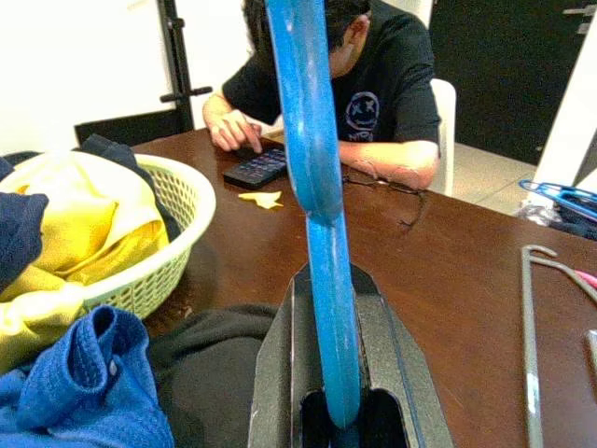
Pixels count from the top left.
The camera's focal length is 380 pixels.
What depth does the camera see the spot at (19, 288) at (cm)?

24.9 cm.

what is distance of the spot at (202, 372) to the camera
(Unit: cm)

24.5 cm.

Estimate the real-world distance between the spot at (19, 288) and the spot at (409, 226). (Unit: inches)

16.8 in.

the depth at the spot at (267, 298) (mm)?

370 mm.

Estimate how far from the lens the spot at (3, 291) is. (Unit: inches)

9.5 in.

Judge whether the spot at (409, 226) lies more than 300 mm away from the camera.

Yes.

